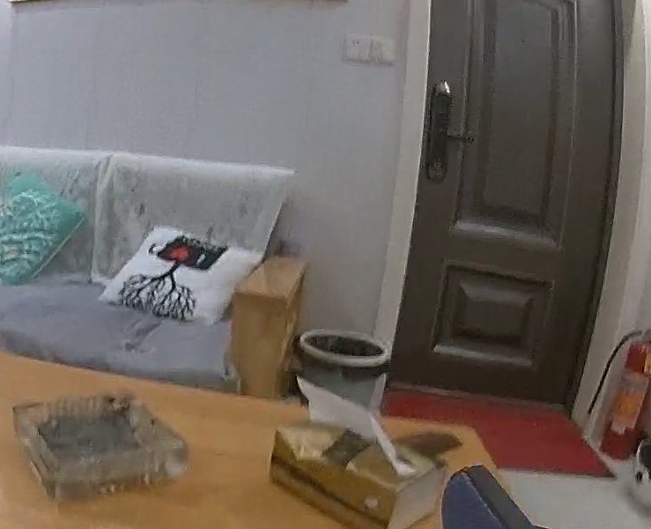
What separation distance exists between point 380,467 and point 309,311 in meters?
1.479

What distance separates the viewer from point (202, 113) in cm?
186.4

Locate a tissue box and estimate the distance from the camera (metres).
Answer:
(356, 482), 0.473 metres

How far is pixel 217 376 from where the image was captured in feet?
3.810

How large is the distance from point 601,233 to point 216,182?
1.589 metres

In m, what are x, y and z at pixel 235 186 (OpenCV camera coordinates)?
(-0.292, -0.259, 1.770)

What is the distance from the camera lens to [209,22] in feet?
5.974

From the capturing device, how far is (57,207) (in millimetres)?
1687

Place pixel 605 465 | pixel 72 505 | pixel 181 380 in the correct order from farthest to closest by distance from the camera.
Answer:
1. pixel 605 465
2. pixel 181 380
3. pixel 72 505

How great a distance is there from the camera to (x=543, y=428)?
1.999 m

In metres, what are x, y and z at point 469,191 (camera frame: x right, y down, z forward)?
(0.577, -0.290, 2.102)

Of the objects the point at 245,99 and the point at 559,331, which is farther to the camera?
the point at 559,331

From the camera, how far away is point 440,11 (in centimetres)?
199.6

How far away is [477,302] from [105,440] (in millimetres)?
1835

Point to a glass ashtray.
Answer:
(100, 443)

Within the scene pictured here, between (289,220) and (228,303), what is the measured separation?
17.75 inches

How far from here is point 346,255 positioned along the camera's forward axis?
6.331ft

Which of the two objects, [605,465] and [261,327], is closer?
[261,327]

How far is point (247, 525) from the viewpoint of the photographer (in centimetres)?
45.8
